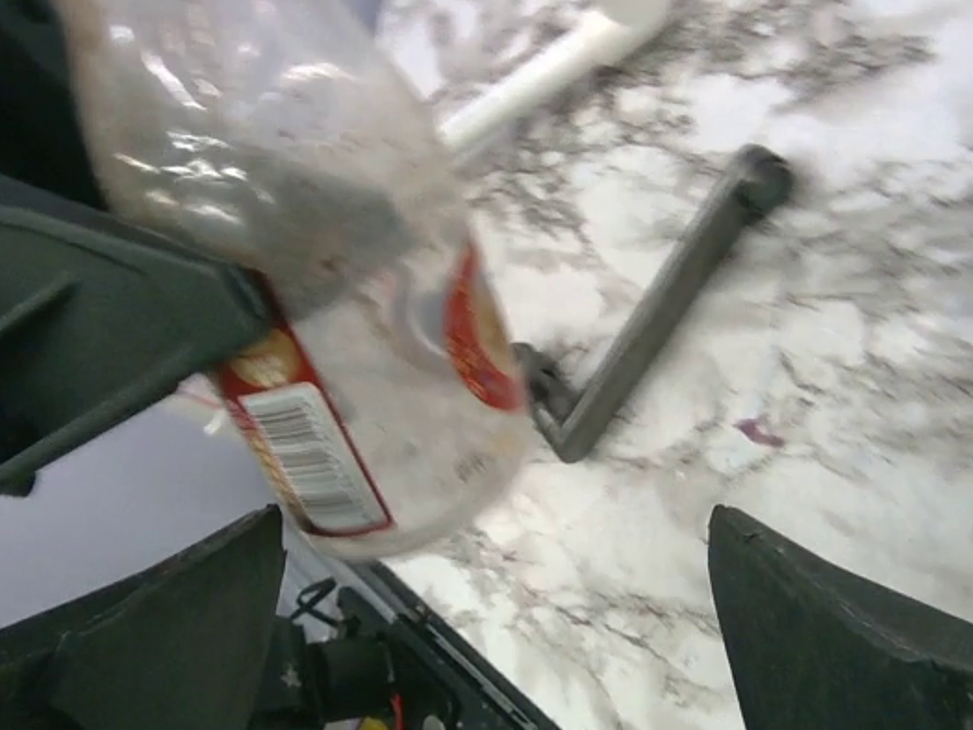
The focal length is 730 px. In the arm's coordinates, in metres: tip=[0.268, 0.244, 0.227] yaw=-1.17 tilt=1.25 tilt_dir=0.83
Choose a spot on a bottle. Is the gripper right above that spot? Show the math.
Bottle: at (251, 128)
Where the gripper would land: (494, 526)
Offset right in the picture ≈ 0.019 m, after correcting for the viewing angle (in raw pixels, the point is left of the landing spot)
Offset up in the picture ≈ 0.058 m
Picture right, in the arm's axes = (cos(yaw), sin(yaw)) = (cos(-1.17), sin(-1.17)) = (0.390, -0.921)
Picture up, in the arm's axes = (-sin(yaw), cos(yaw)) = (0.921, 0.390)
Move = offset right × picture right + offset up × picture up = 0.019 × (0.390, -0.921) + 0.058 × (0.921, 0.390) = (0.061, 0.005) m
Target = tip + move = (0.268, 0.244) + (0.061, 0.005) = (0.329, 0.249) m
Length of the move = √(0.061² + 0.005²) = 0.061 m
Lined up (within 0.02 m)? 0.061 ≥ 0.02, so no
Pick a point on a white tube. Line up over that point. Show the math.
White tube: at (625, 17)
Where the gripper would land: (494, 526)
Offset right in the picture ≈ -0.112 m, after correcting for the viewing angle (in raw pixels, the point is right of the landing spot)
Offset up in the picture ≈ 0.281 m
Picture right, in the arm's axes = (cos(yaw), sin(yaw)) = (cos(-1.17), sin(-1.17)) = (0.390, -0.921)
Picture up, in the arm's axes = (-sin(yaw), cos(yaw)) = (0.921, 0.390)
Move = offset right × picture right + offset up × picture up = -0.112 × (0.390, -0.921) + 0.281 × (0.921, 0.390) = (0.215, 0.213) m
Target = tip + move = (0.268, 0.244) + (0.215, 0.213) = (0.483, 0.457) m
Length of the move = √(0.215² + 0.213²) = 0.303 m
Lined up before the move (within 0.02 m)? 0.303 ≥ 0.02, so no
